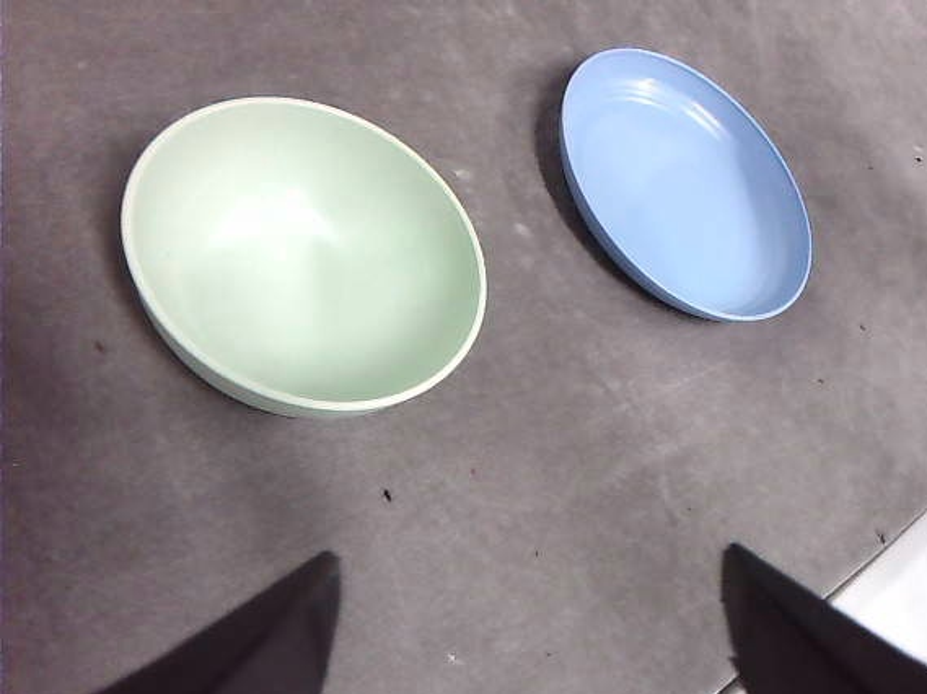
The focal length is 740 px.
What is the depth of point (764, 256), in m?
0.507
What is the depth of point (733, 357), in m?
0.465
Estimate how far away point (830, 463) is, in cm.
47.0
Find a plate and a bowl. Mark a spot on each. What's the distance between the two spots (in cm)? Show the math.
Plate: pixel (685, 181), depth: about 50.0 cm
Bowl: pixel (302, 251), depth: about 33.3 cm
Gap in the image plane: about 22.1 cm
Depth gap = 50.0 - 33.3 = 16.7 cm
Straight-line distance = sqrt(gap in the image plane^2 + depth gap^2) = sqrt(22.1^2 + 16.7^2) = 27.7 cm
